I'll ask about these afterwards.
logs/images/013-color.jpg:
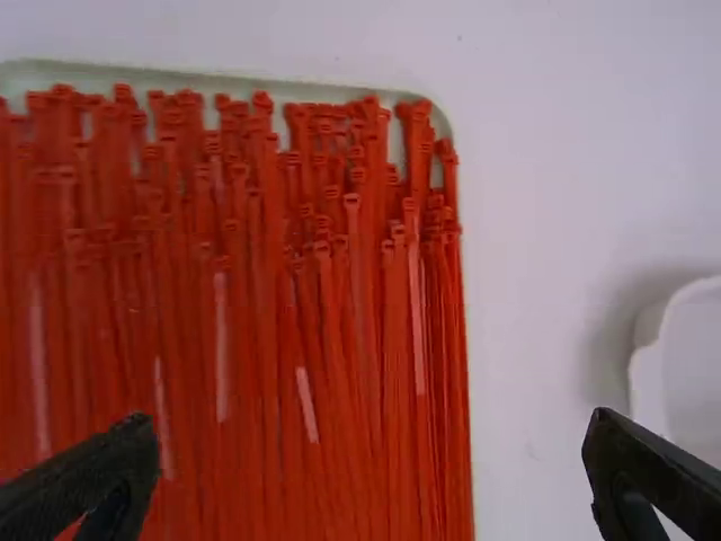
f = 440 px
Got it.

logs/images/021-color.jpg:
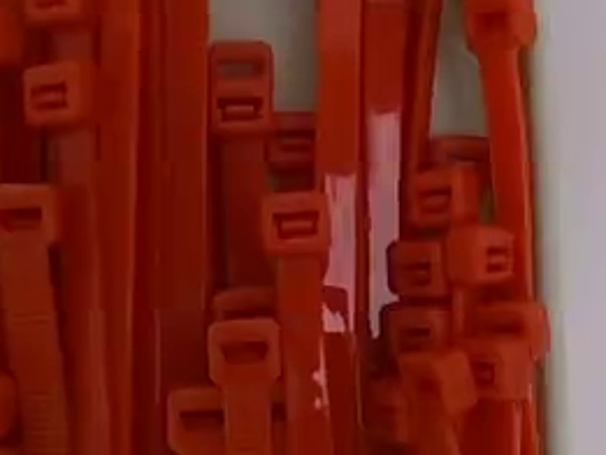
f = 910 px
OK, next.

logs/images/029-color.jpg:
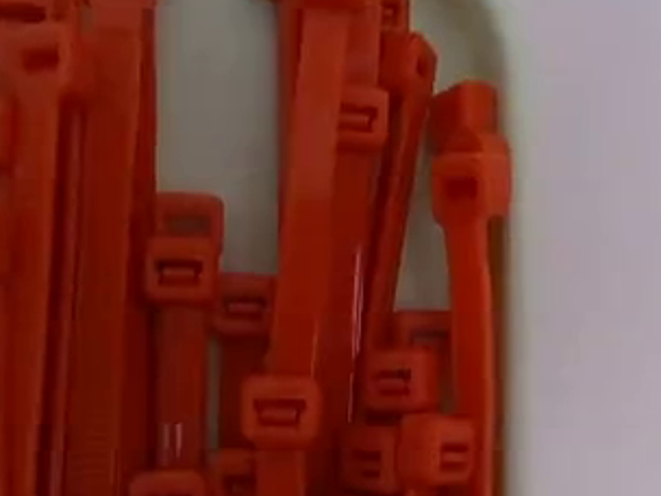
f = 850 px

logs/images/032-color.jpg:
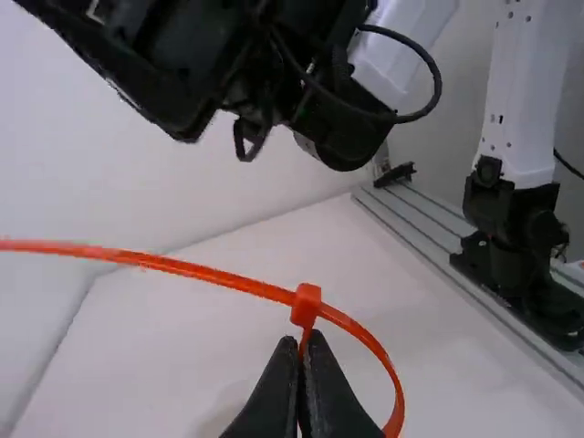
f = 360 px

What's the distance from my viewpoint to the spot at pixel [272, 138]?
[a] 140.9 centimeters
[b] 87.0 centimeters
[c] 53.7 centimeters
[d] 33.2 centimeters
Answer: b
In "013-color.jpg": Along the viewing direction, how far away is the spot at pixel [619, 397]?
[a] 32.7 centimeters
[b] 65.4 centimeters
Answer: a
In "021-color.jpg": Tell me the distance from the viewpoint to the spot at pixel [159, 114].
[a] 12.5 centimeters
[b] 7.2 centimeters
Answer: a
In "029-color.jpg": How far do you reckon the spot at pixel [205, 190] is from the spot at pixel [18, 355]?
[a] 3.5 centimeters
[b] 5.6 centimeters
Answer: a
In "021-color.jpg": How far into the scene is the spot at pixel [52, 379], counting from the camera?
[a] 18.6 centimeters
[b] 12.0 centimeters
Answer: b
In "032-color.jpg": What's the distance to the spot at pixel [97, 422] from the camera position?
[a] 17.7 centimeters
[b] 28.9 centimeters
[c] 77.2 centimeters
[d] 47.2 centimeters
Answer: d
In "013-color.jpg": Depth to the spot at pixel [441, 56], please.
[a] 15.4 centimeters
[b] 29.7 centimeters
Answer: b
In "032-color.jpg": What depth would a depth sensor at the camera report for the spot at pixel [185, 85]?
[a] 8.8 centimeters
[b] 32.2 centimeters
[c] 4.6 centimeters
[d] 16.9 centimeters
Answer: d
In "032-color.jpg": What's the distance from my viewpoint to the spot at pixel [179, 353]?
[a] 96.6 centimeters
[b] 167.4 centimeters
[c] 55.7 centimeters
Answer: c
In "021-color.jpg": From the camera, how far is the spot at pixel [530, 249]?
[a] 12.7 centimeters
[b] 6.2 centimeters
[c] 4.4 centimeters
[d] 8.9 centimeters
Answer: a
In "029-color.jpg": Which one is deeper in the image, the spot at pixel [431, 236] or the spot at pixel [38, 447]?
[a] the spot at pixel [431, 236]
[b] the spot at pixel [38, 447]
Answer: a
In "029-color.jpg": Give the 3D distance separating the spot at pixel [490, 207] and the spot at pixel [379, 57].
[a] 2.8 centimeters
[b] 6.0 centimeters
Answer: a
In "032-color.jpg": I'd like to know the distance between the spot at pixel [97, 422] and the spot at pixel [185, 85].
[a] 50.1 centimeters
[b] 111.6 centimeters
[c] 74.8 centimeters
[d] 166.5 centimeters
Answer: a
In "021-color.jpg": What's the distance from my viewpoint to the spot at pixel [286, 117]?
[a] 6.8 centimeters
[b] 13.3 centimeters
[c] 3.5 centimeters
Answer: b
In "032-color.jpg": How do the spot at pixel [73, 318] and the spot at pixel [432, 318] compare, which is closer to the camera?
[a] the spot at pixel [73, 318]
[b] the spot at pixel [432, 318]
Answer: b
